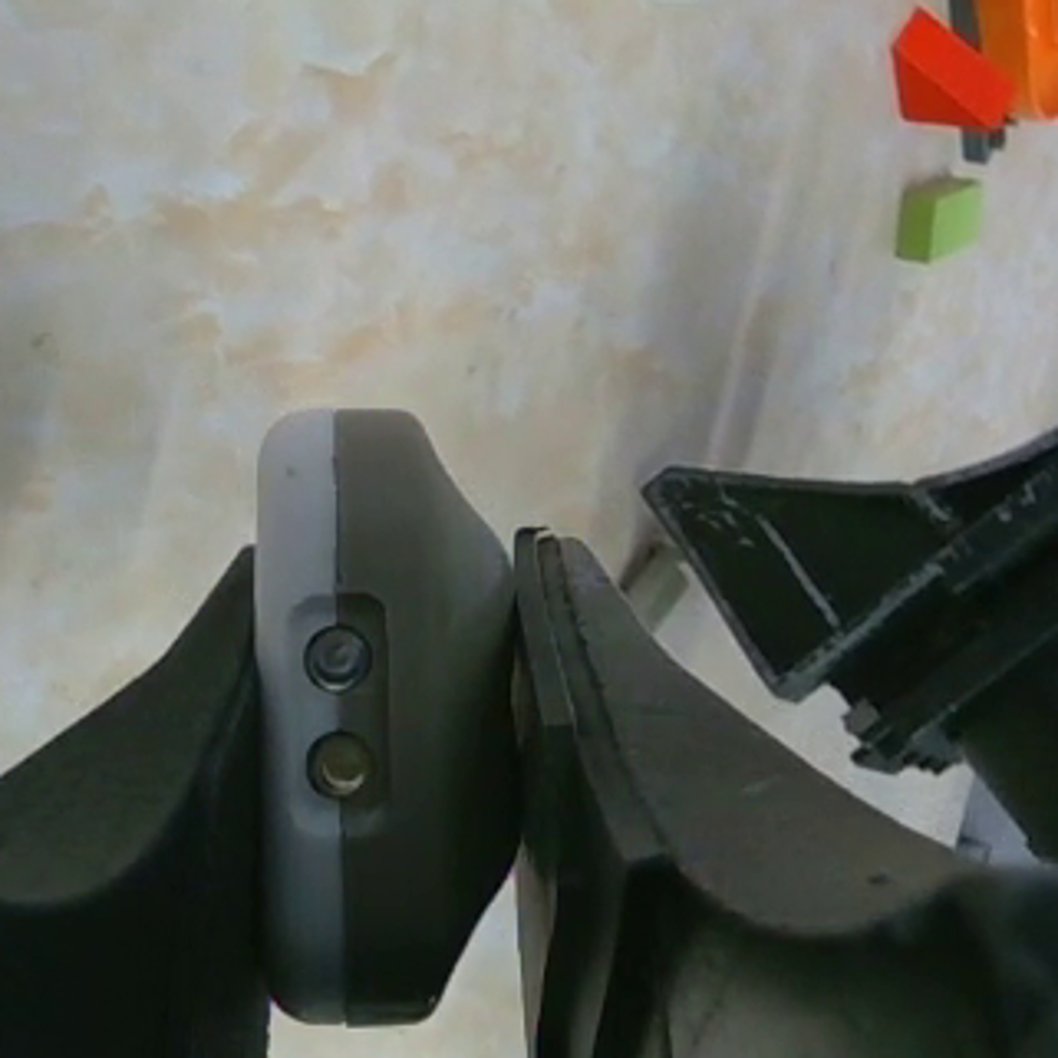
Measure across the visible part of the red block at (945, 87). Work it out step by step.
Physical span ~ 4.7 cm
Edges: (894, 46), (995, 127)
Apparent span = sqrt((995 - 894)**2 + (127 - 46)**2) = 129 px
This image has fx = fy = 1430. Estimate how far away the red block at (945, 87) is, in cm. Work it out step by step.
Distance from the camera = focal length * physical span / apparent span = 1430 * 4.7 / 129 = 52.1 cm
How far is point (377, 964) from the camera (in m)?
0.106
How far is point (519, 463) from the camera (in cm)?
37.6
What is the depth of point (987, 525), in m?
0.353
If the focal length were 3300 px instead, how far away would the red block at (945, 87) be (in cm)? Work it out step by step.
Distance from the camera = focal length * physical span / apparent span = 3300 * 4.7 / 129 = 120.2 cm
